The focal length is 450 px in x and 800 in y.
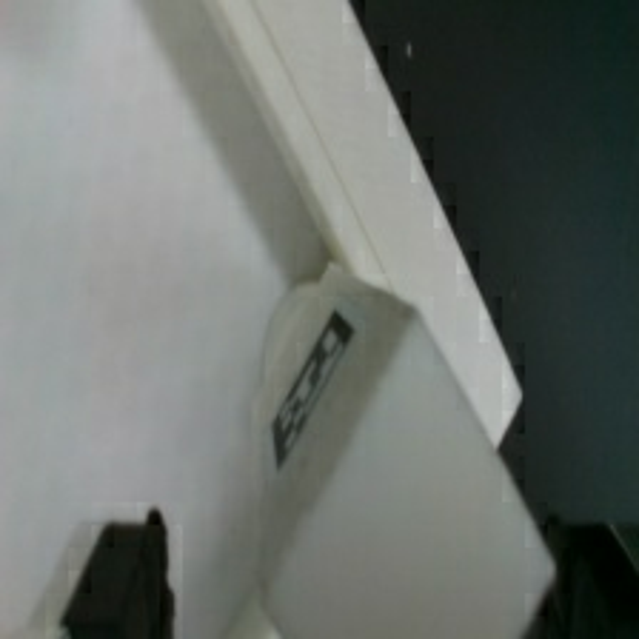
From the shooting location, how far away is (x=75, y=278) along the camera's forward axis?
135 mm

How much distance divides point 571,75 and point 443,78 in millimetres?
52

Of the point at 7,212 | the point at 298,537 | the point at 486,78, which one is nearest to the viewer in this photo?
the point at 298,537

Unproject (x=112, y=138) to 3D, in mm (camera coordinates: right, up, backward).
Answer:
(-63, 30, -135)

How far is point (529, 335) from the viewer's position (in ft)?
0.564

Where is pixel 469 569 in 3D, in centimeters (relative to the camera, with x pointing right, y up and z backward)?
(2.1, -2.1, -6.6)

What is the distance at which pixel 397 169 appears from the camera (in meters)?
0.127

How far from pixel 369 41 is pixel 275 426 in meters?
0.092

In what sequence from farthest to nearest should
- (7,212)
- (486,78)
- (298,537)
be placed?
(486,78) > (7,212) > (298,537)

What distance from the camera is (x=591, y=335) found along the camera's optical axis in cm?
17.8

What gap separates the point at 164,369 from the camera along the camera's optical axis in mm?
141

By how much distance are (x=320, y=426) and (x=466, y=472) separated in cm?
2.3

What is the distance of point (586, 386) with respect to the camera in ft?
0.585

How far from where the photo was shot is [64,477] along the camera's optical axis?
13.7 cm

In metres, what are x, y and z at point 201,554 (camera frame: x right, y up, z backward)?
(-0.040, -0.044, -0.147)

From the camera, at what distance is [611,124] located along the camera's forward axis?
0.574 feet

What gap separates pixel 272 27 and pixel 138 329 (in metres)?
0.066

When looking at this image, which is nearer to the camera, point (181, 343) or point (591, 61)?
point (181, 343)

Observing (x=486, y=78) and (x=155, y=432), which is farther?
(x=486, y=78)

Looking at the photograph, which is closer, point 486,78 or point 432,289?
point 432,289

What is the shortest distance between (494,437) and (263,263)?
7.8 centimetres

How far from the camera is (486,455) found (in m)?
0.065

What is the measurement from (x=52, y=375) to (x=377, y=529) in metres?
0.114
